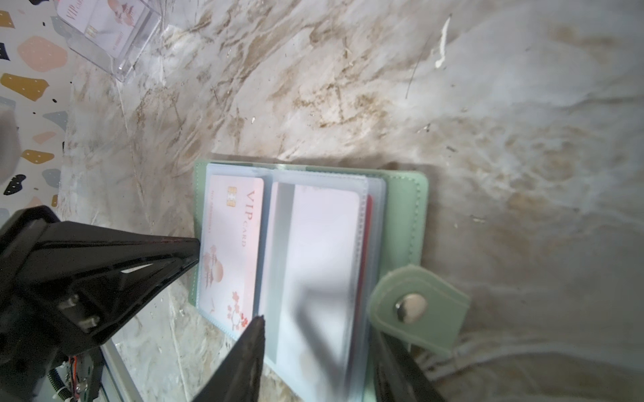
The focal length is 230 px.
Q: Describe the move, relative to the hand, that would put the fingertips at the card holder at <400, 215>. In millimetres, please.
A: right: 35 millimeters, up: 40 millimeters and forward: 17 millimeters
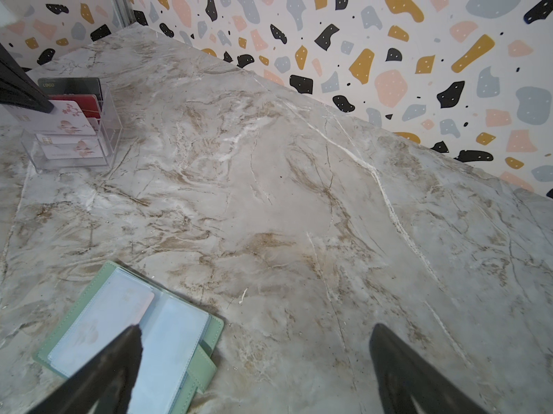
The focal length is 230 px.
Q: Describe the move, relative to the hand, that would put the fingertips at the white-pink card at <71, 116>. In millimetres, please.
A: left: 257 millimeters, up: 44 millimeters and forward: 287 millimeters
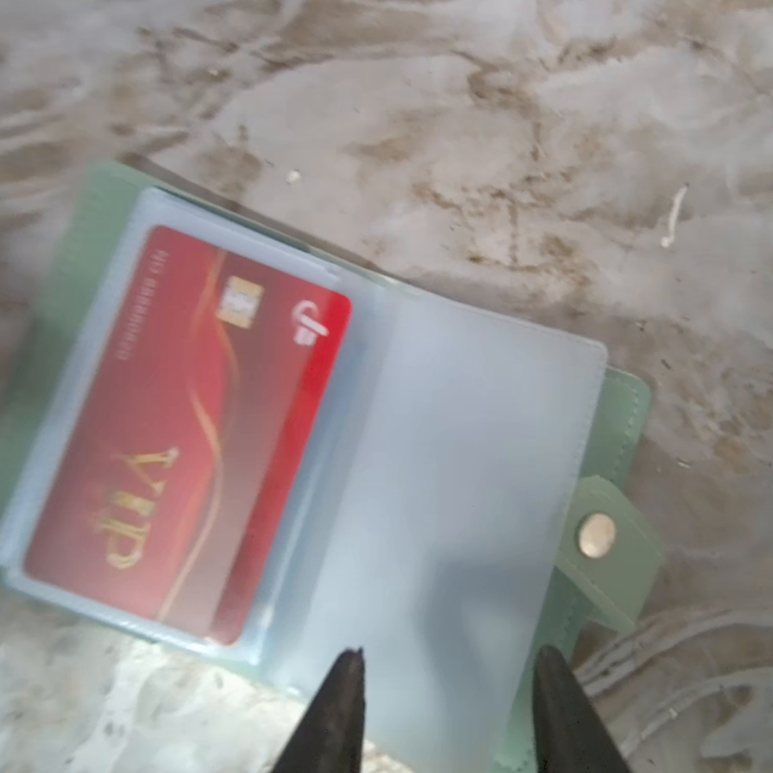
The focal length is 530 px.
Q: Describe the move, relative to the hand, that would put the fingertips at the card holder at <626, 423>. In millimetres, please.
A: right: 51 millimeters, up: 10 millimeters and forward: 65 millimeters
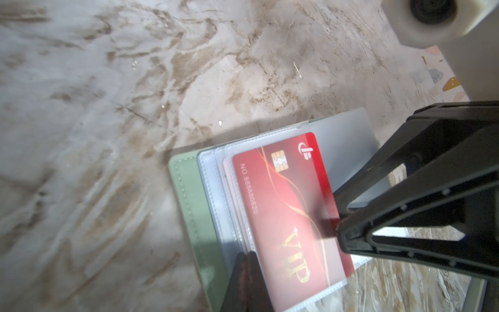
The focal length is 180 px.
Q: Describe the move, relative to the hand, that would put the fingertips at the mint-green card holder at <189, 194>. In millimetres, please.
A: left: 29 millimeters, up: 33 millimeters and forward: 15 millimeters
